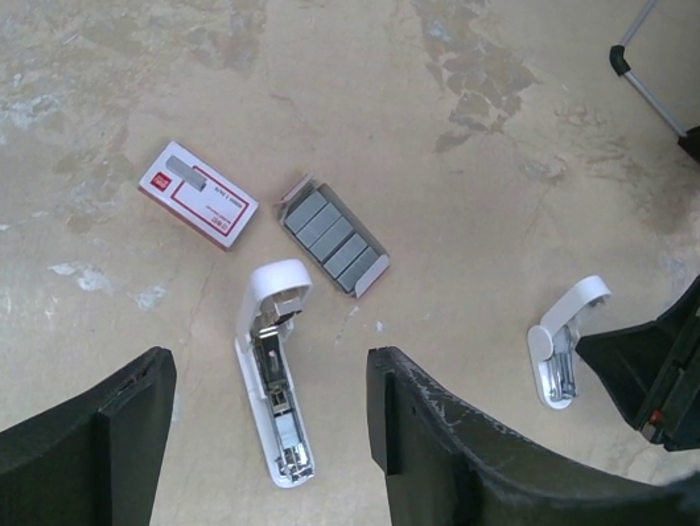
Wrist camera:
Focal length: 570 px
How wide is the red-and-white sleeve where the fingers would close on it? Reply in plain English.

3.6 cm wide.

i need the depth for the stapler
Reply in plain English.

34.3 cm.

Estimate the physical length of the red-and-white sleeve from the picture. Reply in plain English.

That's around 6.9 cm.

